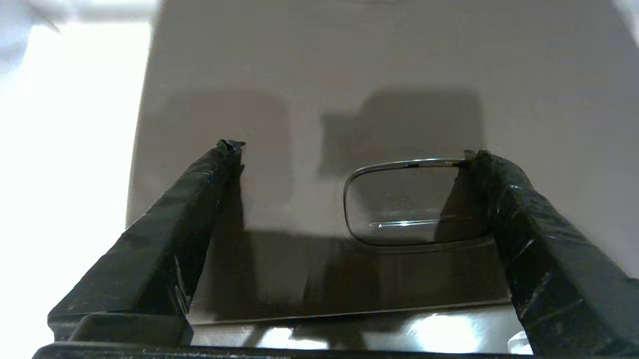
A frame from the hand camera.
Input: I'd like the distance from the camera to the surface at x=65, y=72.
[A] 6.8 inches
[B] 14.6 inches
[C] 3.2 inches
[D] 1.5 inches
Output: [B]
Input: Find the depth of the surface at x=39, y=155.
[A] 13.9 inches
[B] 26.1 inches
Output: [A]
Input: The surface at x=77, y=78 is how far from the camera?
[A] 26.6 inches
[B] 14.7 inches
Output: [B]
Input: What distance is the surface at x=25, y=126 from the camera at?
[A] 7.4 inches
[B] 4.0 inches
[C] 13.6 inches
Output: [C]
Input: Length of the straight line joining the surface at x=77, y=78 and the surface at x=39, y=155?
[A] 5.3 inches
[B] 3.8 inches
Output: [B]
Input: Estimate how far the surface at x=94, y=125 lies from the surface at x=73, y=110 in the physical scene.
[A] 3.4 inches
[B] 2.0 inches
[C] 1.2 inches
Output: [C]
